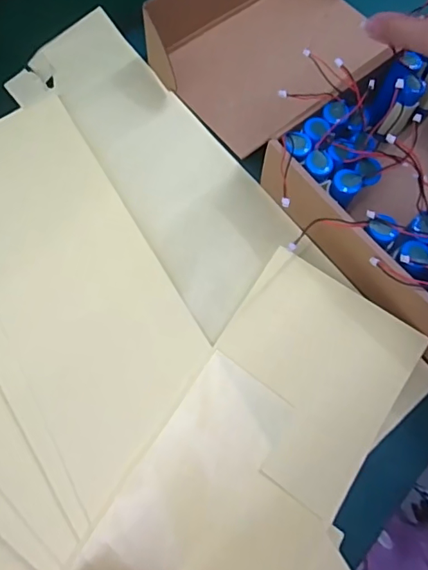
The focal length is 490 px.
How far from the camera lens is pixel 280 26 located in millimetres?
426

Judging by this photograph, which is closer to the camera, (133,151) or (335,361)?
(335,361)

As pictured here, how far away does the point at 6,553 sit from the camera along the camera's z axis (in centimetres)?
31.4

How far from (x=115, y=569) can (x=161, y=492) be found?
0.042 metres

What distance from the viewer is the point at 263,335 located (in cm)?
33.6

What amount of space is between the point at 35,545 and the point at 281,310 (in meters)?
0.192

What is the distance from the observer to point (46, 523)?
0.315m

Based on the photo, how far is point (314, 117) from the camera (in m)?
0.321

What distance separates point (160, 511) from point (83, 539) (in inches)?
1.70

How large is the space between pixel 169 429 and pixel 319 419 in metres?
0.090

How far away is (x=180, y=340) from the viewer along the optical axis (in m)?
0.339

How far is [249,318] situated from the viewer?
13.36 inches

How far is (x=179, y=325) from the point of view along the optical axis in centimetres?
34.2

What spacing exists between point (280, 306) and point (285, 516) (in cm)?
11.7

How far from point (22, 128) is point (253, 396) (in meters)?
0.268

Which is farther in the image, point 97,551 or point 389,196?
point 389,196

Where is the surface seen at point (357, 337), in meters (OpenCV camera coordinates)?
(0.090, 0.029, 0.325)

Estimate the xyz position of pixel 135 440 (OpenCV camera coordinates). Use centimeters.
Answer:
(-4.7, 8.8, 32.5)

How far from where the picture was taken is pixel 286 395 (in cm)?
32.8

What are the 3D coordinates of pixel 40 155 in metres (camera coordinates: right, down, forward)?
(-0.136, -0.104, 0.376)
